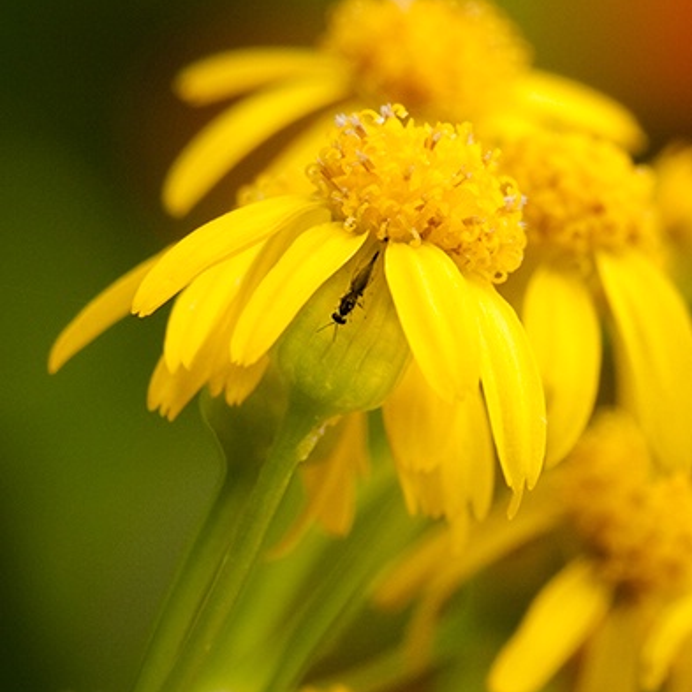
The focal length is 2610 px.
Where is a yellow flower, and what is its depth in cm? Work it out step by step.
Pixel: (382, 261)
Endpoints: (66, 328), (520, 261)
Apparent span = sqrt((520 - 66)^2 + (328 - 261)^2) = 459 px
Actual span: about 1.7 cm
Depth = focal length * actual span / apparent span = 2610 * 1.7 / 459 = 9.7 cm
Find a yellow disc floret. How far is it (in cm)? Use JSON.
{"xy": [423, 189], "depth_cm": 9.9}
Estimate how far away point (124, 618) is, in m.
0.16
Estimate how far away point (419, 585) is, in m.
0.12
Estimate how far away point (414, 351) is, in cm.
9.4
